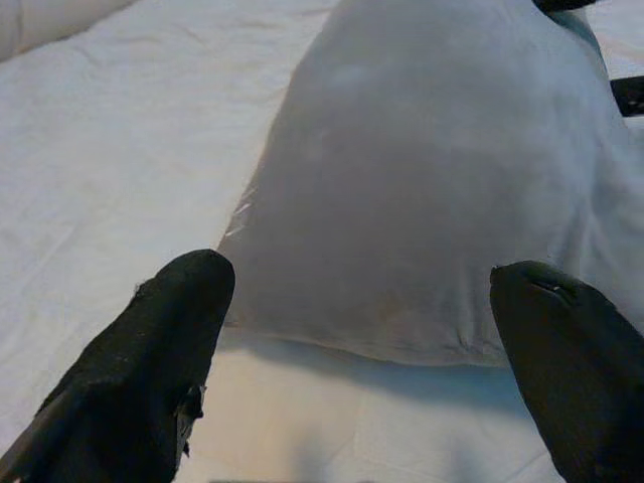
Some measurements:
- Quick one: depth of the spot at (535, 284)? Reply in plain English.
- Roughly 8.3 cm.
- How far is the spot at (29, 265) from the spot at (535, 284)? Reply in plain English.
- Straight line: 44.4 cm.
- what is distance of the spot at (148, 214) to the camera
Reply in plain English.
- It's roughly 40.3 cm from the lens.
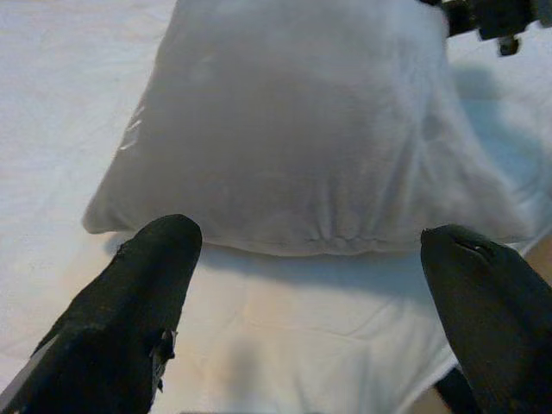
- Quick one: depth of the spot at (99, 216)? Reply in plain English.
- Roughly 22.8 cm.
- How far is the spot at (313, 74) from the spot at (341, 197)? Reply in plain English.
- Straight line: 6.5 cm.
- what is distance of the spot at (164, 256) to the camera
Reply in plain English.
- It's roughly 7.7 cm from the lens.
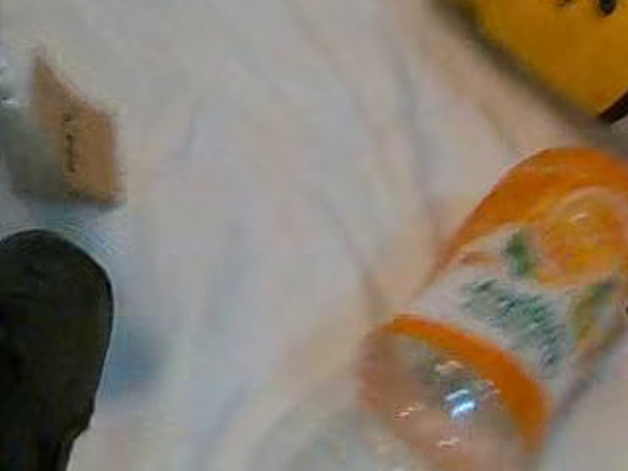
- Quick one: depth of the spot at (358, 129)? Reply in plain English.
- Roughly 31.1 cm.
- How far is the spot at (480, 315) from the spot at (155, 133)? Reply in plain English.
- Straight line: 15.0 cm.
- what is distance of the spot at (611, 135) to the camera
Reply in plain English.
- It's roughly 29.3 cm from the lens.
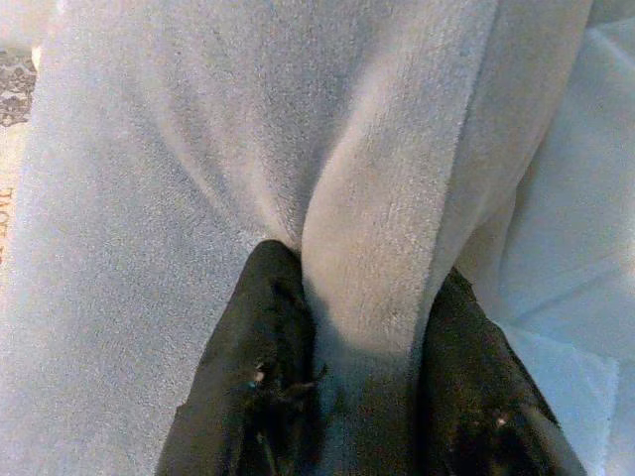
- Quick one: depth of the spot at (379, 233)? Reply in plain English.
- Roughly 6.5 cm.
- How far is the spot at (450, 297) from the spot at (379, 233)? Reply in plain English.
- Straight line: 1.6 cm.
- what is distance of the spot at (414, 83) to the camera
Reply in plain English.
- It's roughly 6.2 cm from the lens.
